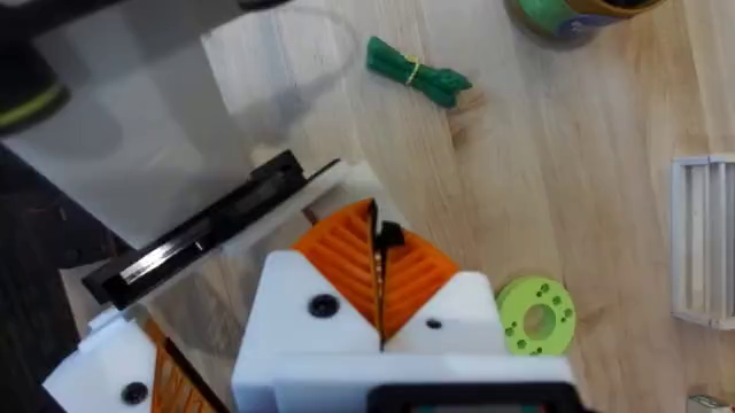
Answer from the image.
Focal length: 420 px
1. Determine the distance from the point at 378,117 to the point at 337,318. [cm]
28.7 cm.
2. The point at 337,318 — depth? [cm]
13.8 cm.
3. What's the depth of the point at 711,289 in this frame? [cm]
46.4 cm.
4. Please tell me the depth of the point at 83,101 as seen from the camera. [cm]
10.9 cm.
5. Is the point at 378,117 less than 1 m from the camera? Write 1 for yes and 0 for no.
1
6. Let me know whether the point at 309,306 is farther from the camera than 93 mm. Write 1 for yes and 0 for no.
1
